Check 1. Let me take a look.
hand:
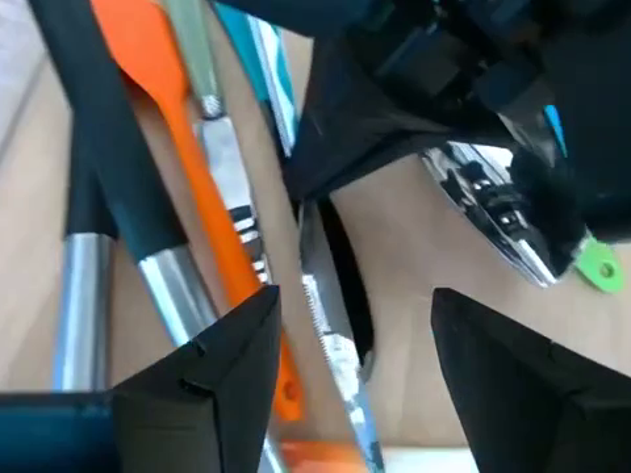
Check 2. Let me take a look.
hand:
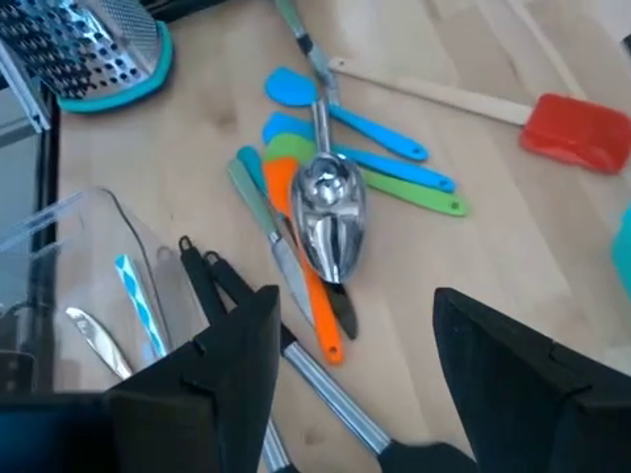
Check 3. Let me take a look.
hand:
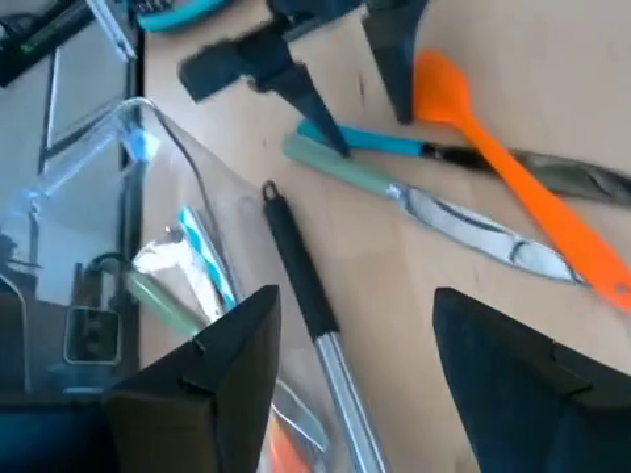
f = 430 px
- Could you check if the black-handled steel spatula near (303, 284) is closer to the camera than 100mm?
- No
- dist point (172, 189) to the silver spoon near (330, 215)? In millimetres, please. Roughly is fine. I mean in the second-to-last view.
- Roughly 196mm in a straight line.
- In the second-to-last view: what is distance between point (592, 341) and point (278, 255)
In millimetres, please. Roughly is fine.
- Just about 263mm.
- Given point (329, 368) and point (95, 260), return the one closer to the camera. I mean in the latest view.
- The closer one is point (329, 368).
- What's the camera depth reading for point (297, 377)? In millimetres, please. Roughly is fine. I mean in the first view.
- Around 162mm.
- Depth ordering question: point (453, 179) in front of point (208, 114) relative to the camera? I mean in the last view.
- Yes
